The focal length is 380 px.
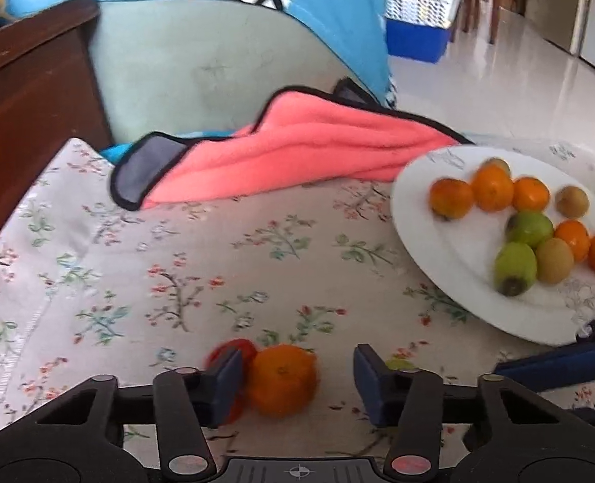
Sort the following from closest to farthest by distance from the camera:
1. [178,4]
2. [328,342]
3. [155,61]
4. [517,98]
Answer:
[328,342]
[178,4]
[155,61]
[517,98]

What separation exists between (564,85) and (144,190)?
208.3 centimetres

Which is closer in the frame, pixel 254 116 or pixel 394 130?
pixel 394 130

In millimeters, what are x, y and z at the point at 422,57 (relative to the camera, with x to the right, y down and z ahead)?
(566, -850, 1538)

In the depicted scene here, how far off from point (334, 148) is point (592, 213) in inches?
8.90

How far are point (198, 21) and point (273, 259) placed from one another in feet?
0.836

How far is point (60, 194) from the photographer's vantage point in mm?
272

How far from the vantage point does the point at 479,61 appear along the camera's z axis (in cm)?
163.0

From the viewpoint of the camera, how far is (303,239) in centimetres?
25.3

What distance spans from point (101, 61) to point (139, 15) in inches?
2.84

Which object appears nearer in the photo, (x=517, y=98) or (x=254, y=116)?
(x=254, y=116)

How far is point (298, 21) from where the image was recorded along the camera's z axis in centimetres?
31.4

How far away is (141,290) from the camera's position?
0.223 m

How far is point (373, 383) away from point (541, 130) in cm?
134.7

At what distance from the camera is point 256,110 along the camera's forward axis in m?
0.383

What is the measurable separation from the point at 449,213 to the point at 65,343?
25.9 centimetres

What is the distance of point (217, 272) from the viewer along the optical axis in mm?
232

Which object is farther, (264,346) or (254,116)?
(254,116)

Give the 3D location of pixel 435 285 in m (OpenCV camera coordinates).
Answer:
(0.082, 0.026, 0.216)

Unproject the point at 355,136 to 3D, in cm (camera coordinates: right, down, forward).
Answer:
(4.8, -8.7, 30.3)

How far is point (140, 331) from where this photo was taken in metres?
0.199

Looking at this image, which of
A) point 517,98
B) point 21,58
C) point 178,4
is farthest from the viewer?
point 517,98

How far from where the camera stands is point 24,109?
24.7 centimetres
